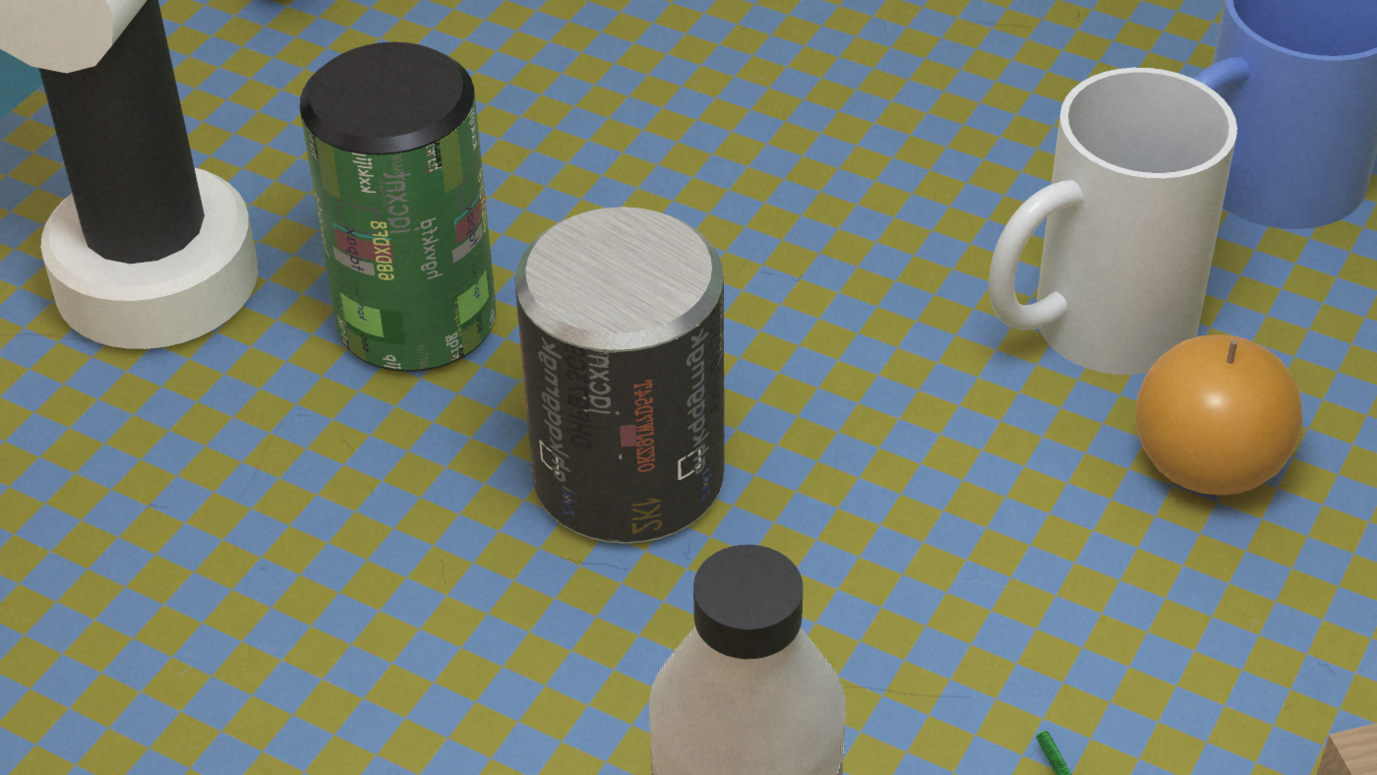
Q1. If I drew a straight line from the mug at (1123, 220) to the can at (400, 204), how long would it be (inches)? Roughly is fine.
A1. 11

Q2. What's the depth to the can at (400, 204) (inches)? Roughly is fine.
A2. 34

Q3. Which one is closer to the lens, the mug at (1123, 220) or the surface at (1039, 175), in this image?
A3. mug at (1123, 220)

Q4. Checking: how far is the surface at (124, 231) from my camera right now (inches)? Roughly is fine.
A4. 37

Q5. From this vantage point, how far off is the surface at (670, 362) (inches)? Roughly is fine.
A5. 32

Q6. the depth at the surface at (1358, 201) (inches)? Roughly is fine.
A6. 39

